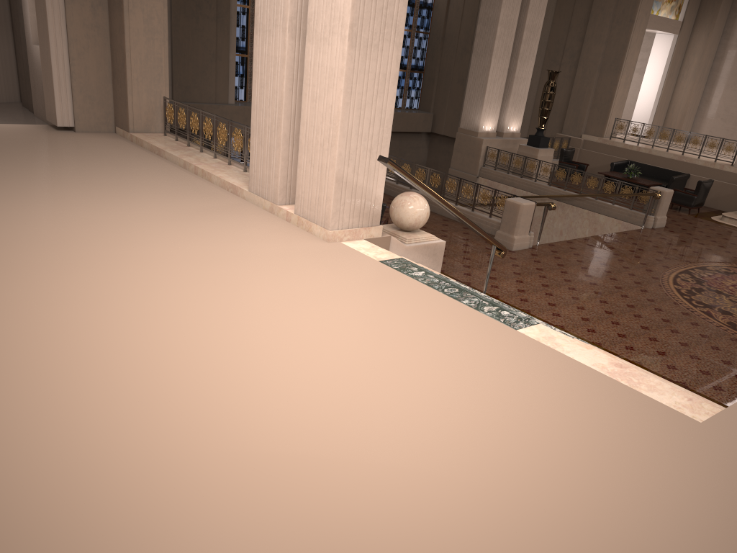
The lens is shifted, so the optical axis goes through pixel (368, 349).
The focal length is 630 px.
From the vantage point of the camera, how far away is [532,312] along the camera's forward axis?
8.35 meters

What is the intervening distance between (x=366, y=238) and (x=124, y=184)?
10.8 ft

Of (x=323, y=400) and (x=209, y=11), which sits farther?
(x=209, y=11)

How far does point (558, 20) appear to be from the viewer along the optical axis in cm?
1966

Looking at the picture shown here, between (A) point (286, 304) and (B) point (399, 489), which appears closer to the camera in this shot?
(B) point (399, 489)

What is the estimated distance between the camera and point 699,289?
10211 millimetres

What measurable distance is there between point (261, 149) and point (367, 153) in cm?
154

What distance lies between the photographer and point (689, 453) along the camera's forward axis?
3.82 m

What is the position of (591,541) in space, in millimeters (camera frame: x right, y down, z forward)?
(1063, 911, 3015)

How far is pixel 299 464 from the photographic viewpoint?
129 inches

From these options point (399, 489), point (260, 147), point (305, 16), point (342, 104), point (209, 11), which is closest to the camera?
point (399, 489)

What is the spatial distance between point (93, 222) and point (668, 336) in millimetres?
6957

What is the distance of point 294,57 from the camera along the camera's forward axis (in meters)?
6.83

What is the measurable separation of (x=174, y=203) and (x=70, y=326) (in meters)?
3.49

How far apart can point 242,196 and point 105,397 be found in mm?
4942

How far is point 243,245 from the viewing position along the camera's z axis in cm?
638

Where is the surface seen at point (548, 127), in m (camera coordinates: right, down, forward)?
(5.86, -7.21, 20.59)

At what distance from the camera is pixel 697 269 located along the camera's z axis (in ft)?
36.9

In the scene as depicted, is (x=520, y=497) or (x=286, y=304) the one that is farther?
(x=286, y=304)

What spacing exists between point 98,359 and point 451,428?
2.24 metres

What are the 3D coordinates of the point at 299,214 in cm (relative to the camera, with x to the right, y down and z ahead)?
(-77, -152, 715)

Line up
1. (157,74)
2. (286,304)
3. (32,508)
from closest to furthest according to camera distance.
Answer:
(32,508)
(286,304)
(157,74)

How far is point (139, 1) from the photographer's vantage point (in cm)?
987
